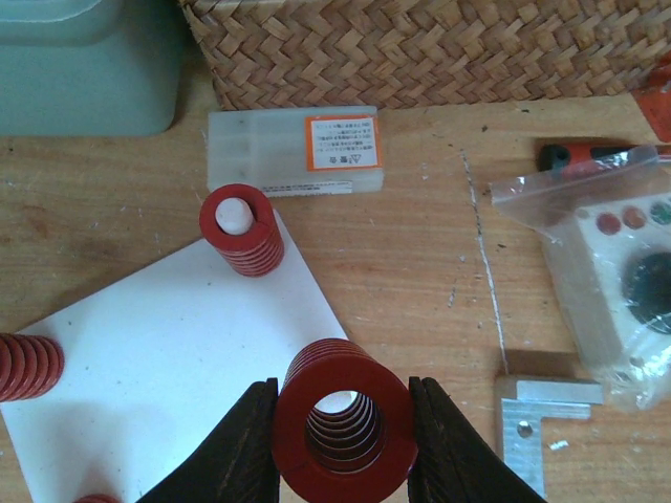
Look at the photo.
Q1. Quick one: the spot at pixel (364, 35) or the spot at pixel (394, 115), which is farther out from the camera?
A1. spot at pixel (394, 115)

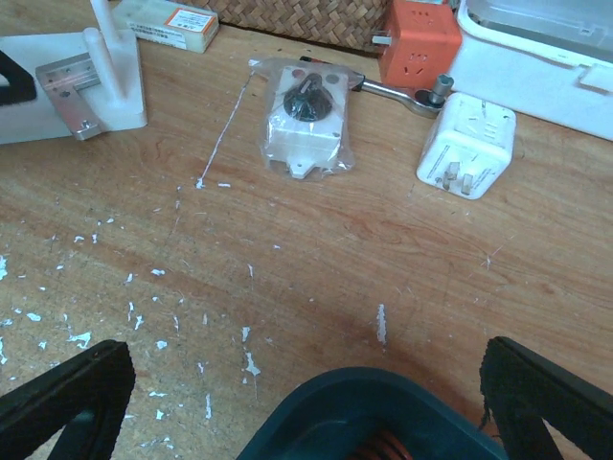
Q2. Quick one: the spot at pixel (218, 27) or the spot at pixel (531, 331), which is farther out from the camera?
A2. spot at pixel (218, 27)

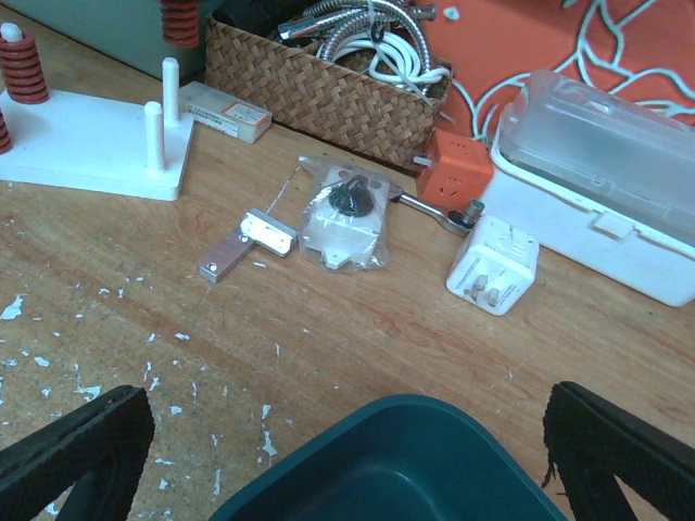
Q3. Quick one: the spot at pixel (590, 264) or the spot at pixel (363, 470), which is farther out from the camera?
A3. spot at pixel (590, 264)

